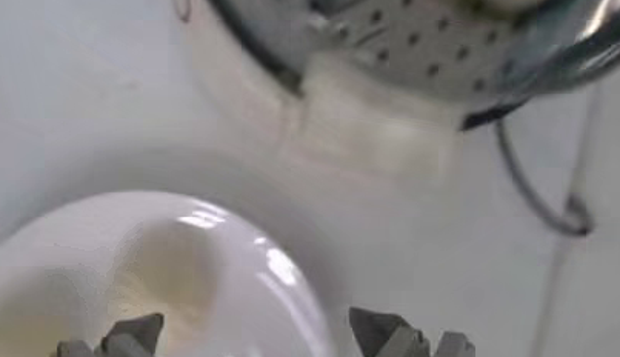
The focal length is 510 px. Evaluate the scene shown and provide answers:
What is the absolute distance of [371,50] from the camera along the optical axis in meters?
0.326

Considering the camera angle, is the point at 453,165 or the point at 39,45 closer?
the point at 39,45

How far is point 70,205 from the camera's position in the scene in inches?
14.47

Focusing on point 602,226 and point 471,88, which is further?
point 602,226

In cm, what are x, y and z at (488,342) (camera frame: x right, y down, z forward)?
(16.7, 15.6, 49.4)

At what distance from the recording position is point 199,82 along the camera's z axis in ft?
1.436

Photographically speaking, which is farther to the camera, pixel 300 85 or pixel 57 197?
pixel 57 197

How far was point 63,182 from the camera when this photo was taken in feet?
1.280

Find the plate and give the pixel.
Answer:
(73, 276)

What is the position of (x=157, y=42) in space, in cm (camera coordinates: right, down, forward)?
(-13.1, -11.7, 43.0)

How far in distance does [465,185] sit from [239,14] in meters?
0.306

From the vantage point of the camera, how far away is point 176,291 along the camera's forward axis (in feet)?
1.318

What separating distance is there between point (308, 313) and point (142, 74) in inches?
9.68

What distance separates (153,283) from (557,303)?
1.282 ft

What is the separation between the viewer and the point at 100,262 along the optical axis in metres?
0.382

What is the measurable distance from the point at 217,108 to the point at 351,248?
0.172 meters

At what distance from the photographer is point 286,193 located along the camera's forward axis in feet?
1.478

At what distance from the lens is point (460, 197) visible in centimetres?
50.5

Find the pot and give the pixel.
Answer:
[426, 13]
